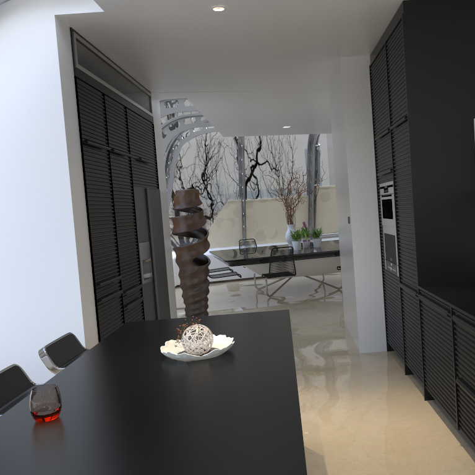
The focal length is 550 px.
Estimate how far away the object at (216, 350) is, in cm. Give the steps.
Opposite edges: (160, 350), (234, 342)
True size ~ 33.8 cm
Apparent size = sqrt((234 - 160)**2 + (350 - 342)**2) = 74 px
Depth = focal length * true size / apparent size = 550 * 33.8 / 74 = 251.2 cm
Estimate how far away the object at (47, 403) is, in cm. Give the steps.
Opposite edges: (45, 384), (45, 422)
True size ~ 12.4 cm
Apparent size = 422 - 384 = 38 px
Depth = focal length * true size / apparent size = 550 * 12.4 / 38 = 179.5 cm
